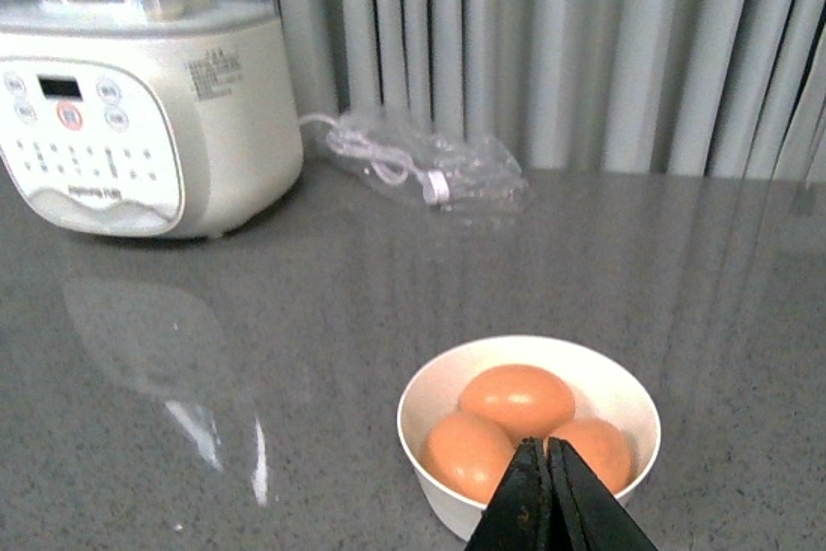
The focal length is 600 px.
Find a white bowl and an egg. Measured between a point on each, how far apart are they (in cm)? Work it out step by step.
White bowl: pixel (607, 392), depth: about 30.3 cm
Egg: pixel (467, 450), depth: about 25.6 cm
Difference across the image: about 7.2 cm
Depth difference = 30.3 - 25.6 = 4.7 cm
Total distance = sqrt(difference across the image^2 + depth difference^2) = sqrt(7.2^2 + 4.7^2) = 8.6 cm
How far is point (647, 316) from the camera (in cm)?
43.8
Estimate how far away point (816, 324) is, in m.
0.43
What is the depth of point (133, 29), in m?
0.41
